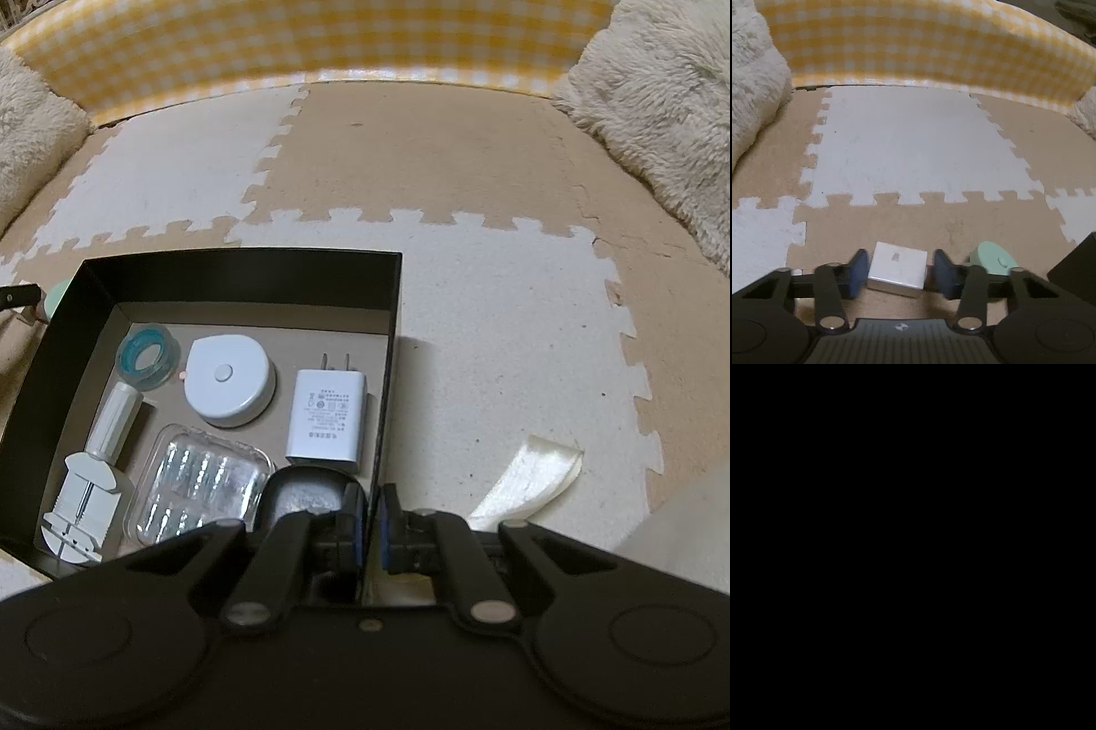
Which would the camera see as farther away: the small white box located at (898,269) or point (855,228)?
point (855,228)
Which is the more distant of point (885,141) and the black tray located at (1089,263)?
point (885,141)
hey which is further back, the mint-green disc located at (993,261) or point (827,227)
point (827,227)
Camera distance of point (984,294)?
7.5 cm
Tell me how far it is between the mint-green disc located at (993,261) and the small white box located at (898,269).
7.3 cm
